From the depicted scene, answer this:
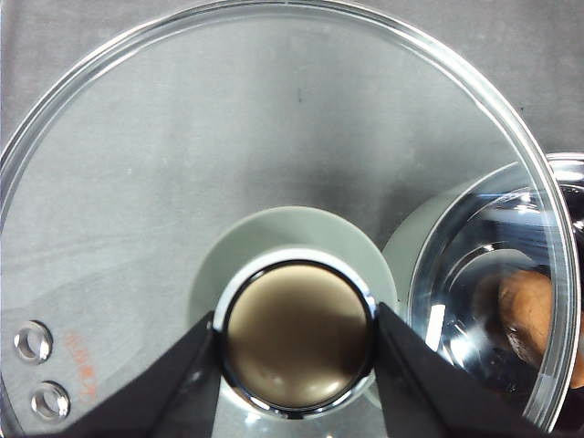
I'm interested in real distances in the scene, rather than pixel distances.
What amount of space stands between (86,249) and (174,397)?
1.265 ft

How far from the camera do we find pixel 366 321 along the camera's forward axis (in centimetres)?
11.2

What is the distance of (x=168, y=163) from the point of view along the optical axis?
1.420 ft

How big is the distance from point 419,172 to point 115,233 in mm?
317

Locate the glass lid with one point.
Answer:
[275,164]

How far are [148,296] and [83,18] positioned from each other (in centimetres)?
31.7

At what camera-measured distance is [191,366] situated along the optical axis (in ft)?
0.30

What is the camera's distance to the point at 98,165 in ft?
1.42

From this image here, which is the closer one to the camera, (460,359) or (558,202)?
(558,202)

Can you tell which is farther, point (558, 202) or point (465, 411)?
point (558, 202)

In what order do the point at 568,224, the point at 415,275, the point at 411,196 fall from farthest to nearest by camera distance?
the point at 411,196
the point at 415,275
the point at 568,224

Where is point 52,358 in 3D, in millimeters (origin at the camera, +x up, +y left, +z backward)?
(-133, 239, -396)

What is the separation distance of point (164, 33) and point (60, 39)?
38.9cm

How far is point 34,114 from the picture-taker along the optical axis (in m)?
0.15

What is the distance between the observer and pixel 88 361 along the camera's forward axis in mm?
397

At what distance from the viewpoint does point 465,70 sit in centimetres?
16.8

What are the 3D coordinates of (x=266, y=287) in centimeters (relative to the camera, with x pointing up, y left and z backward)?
(-1.8, 1.0, -11.0)

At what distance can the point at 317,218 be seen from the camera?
129 millimetres
